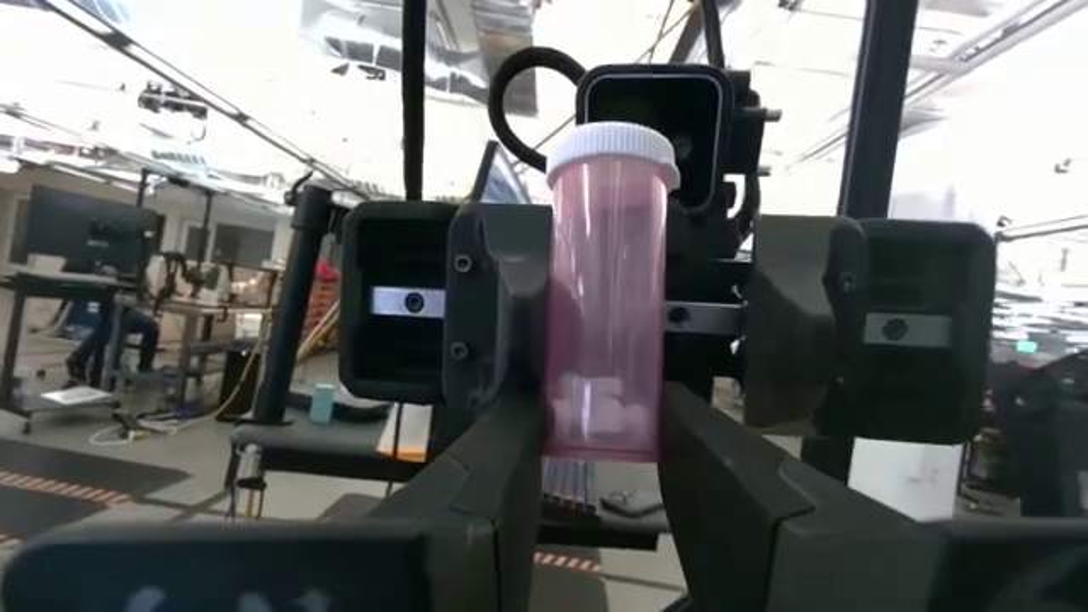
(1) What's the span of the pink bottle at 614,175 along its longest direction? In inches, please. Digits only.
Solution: 2.4
